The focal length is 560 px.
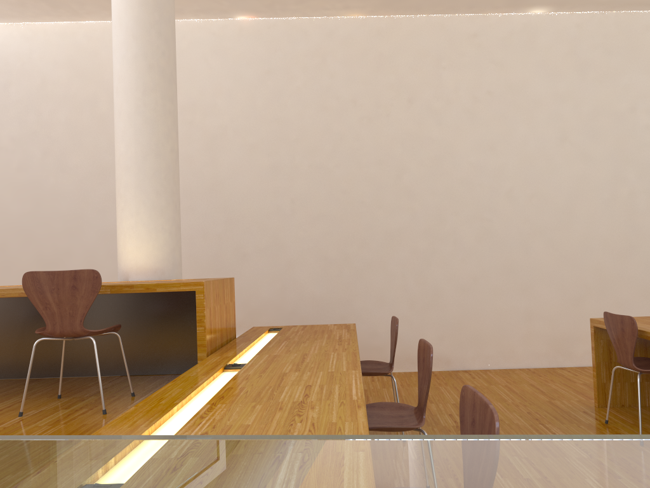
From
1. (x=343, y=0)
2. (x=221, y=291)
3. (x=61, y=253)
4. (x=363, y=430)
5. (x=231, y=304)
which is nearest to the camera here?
(x=363, y=430)

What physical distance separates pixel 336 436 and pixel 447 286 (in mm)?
4606

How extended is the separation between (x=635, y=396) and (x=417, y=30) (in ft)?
12.2

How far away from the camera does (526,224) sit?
5352 millimetres

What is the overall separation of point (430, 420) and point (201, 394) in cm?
207

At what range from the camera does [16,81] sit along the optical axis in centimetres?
561

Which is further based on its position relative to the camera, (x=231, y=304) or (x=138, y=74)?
(x=138, y=74)

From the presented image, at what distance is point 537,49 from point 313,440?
5.42m

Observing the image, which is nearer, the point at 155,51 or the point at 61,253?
the point at 155,51

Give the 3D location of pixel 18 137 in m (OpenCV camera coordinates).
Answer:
(-3.04, -1.05, 5.58)

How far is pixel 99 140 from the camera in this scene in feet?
18.2

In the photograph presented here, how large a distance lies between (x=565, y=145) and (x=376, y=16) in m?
2.20

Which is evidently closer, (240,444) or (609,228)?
(240,444)

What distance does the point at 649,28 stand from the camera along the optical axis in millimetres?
5369

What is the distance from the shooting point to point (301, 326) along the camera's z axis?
4.08m

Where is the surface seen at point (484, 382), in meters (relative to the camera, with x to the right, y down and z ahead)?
(1.35, 1.17, 4.77)

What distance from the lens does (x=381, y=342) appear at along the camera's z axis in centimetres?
537

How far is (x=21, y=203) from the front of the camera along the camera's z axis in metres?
5.56

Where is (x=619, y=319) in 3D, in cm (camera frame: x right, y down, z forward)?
(169, 43, 324)

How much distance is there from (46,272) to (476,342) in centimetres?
390

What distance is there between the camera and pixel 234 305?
364 cm

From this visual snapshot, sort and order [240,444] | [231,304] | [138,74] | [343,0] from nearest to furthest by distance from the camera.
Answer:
[240,444] < [231,304] < [138,74] < [343,0]

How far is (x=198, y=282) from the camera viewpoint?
2.91 metres
